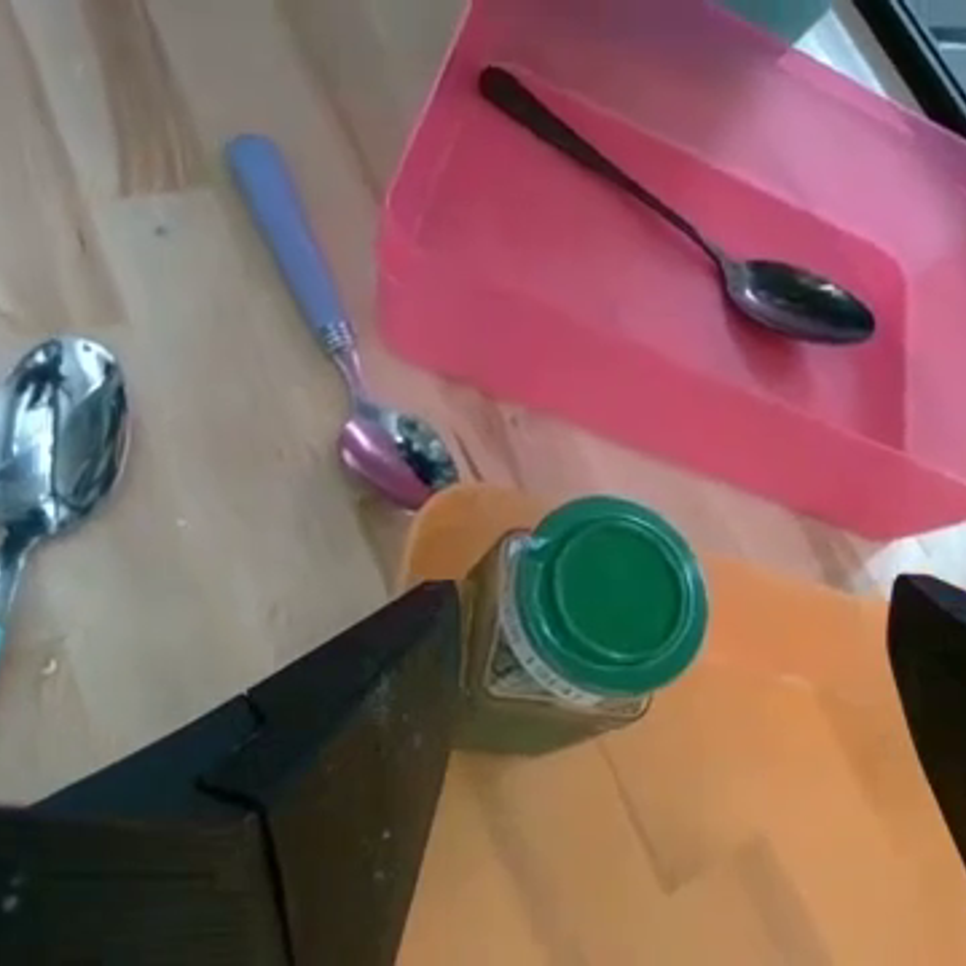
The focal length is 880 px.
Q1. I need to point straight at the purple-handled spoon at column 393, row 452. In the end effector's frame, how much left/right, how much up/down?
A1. Left: 3.2 inches, then down: 1.4 inches

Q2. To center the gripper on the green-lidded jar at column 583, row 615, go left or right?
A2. Left

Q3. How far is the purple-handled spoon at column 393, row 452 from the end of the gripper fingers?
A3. 7.6 inches

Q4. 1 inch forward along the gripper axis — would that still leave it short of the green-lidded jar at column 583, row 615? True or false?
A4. True

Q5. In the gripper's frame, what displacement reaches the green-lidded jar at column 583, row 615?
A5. Left: 0.7 inches, then down: 1.4 inches, then forward: 2.5 inches

